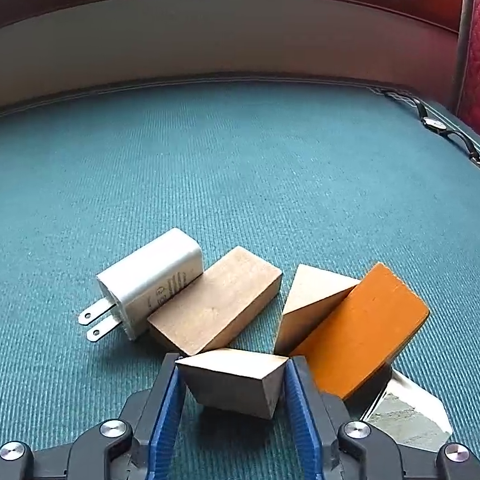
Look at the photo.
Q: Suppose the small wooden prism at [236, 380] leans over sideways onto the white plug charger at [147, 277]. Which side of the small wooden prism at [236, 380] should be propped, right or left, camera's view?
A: left
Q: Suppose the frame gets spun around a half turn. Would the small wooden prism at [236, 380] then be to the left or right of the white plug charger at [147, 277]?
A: left
